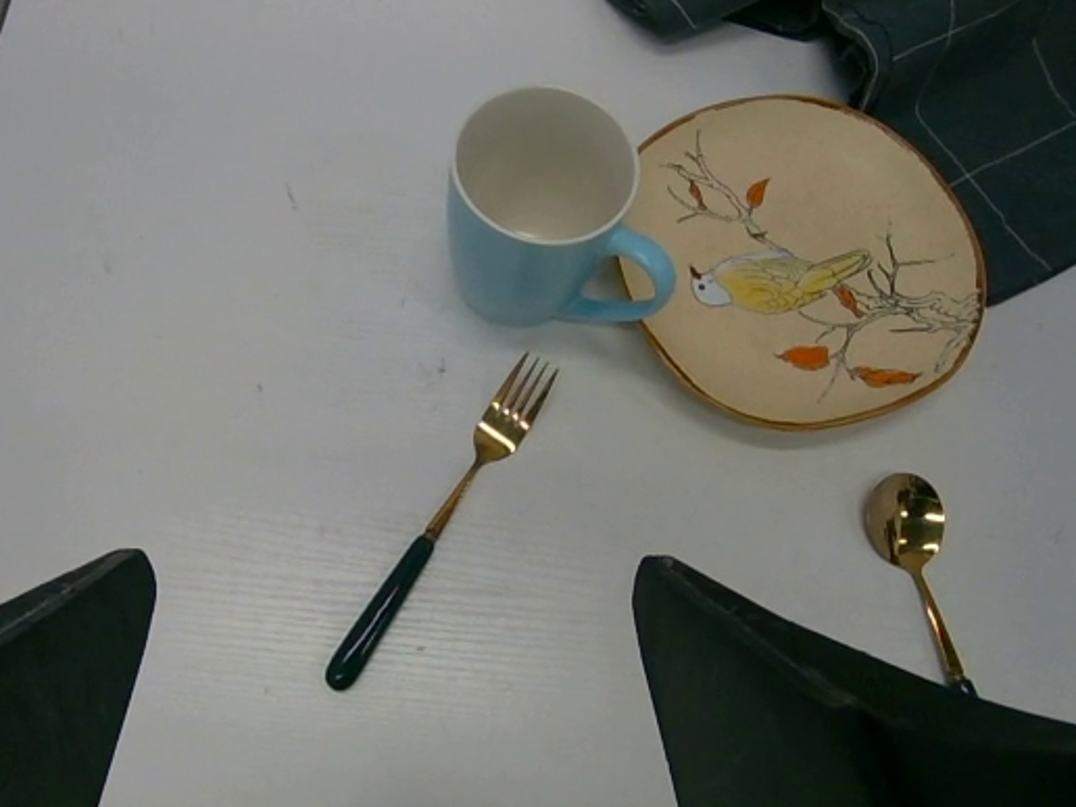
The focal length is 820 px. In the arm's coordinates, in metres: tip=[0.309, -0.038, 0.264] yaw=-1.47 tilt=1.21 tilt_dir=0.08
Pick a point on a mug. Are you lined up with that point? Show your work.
Mug: pixel (543, 205)
Where the gripper would land, going straight down: (392, 682)
Offset right in the picture ≈ 0.074 m
Offset up in the picture ≈ 0.233 m
Picture right, in the arm's axes = (cos(yaw), sin(yaw)) = (cos(-1.47), sin(-1.47)) = (0.101, -0.995)
Picture up, in the arm's axes = (-sin(yaw), cos(yaw)) = (0.995, 0.101)
Move = offset right × picture right + offset up × picture up = 0.074 × (0.101, -0.995) + 0.233 × (0.995, 0.101) = (0.239, -0.050) m
Goal = tip + move = (0.309, -0.038) + (0.239, -0.050) = (0.548, -0.088) m
Length of the move = √(0.239² + (-0.050)²) = 0.244 m
Lined up (within 0.02 m)? 0.244 ≥ 0.02, so no
